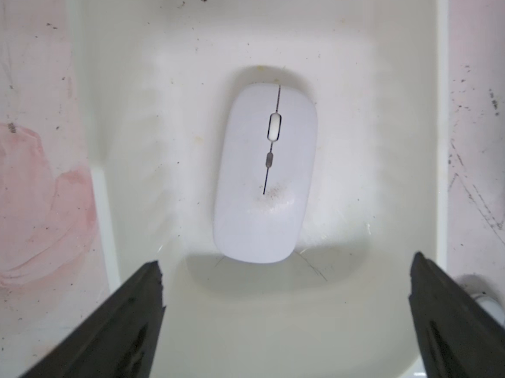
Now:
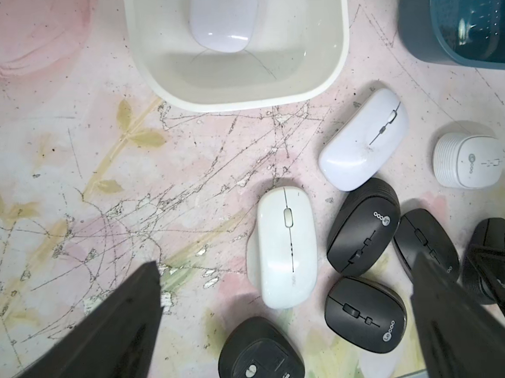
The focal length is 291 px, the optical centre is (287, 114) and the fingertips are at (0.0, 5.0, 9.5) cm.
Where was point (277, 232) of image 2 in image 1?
out of view
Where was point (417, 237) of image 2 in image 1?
out of view
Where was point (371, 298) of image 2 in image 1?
out of view
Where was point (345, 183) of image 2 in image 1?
out of view
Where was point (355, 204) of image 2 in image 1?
out of view
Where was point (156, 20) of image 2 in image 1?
[173, 218]
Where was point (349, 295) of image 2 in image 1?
out of view
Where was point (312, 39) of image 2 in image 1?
[383, 233]
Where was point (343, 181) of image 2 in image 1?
out of view
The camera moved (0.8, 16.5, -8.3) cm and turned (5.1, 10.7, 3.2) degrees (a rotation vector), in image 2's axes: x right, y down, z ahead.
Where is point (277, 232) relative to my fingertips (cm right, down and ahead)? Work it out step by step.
Same point in image 1: out of view, so can't triangulate
Estimated depth ≈ 26.6 cm
Right of the camera ≈ -1.0 cm
Down from the camera ≈ 10.1 cm
Offset = (right, down, depth) - fingertips = (-1.0, 10.1, 26.6) - (0.0, 5.0, 9.5) = (-1.0, 5.1, 17.1) cm
If I closed now, would that point be between the fingertips? no
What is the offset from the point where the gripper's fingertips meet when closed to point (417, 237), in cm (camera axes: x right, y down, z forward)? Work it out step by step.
Same point in image 1: out of view, so can't triangulate
Estimated depth ≈ 31.2 cm
Right of the camera ≈ 14.0 cm
Down from the camera ≈ 12.4 cm
Offset = (right, down, depth) - fingertips = (14.0, 12.4, 31.2) - (0.0, 5.0, 9.5) = (14.0, 7.4, 21.7) cm
If I closed now, would that point be between the fingertips? no
